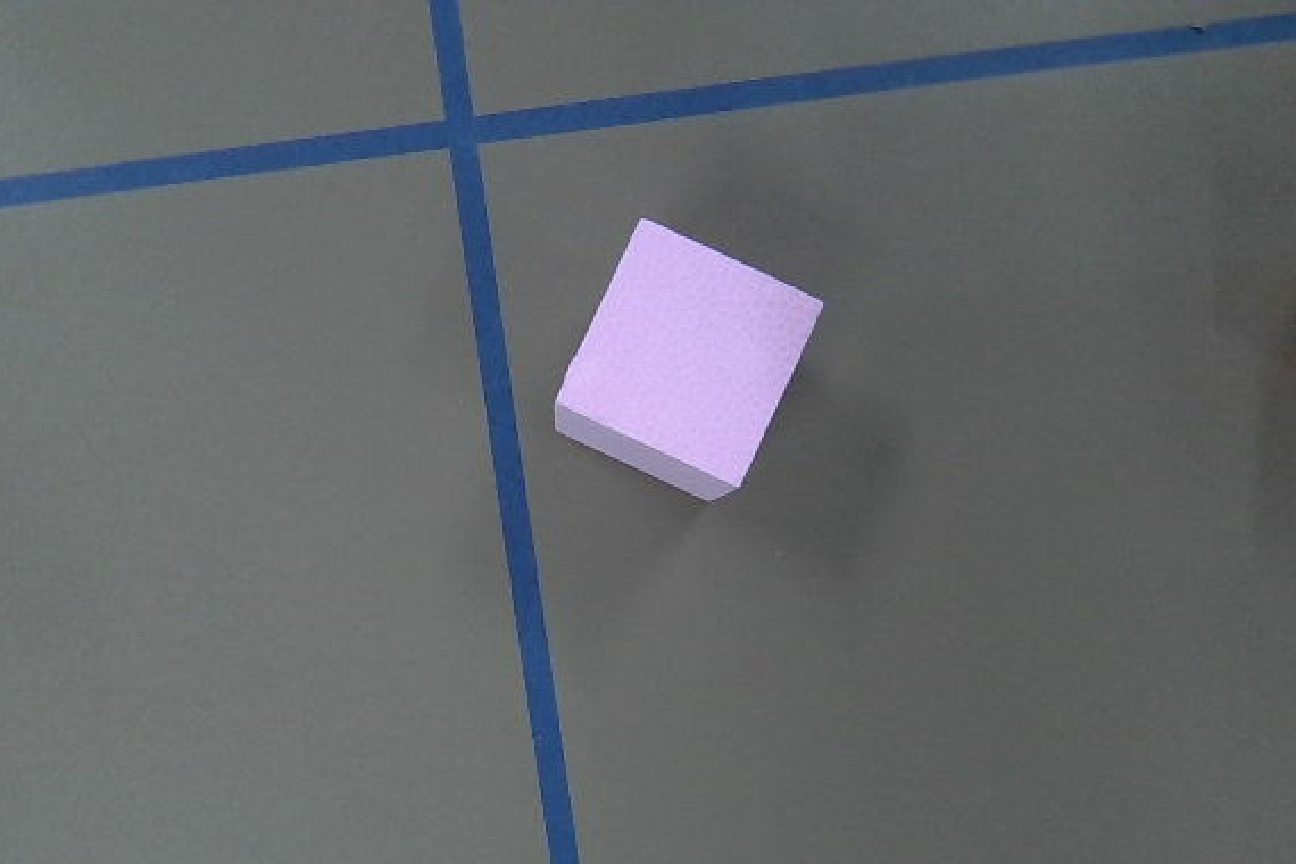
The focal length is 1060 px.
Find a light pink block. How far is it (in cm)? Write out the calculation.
Pixel: (692, 346)
Edge pixels: (593, 321), (774, 405)
Size in pixels = sqrt((774 - 593)^2 + (405 - 321)^2) = 200 px
True size: about 5.9 cm
Distance from the camera = focal length * true size / size in pixels = 1060 * 5.9 / 200 = 31.3 cm
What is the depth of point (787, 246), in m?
0.376
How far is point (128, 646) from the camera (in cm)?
37.0
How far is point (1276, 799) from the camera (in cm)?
37.6
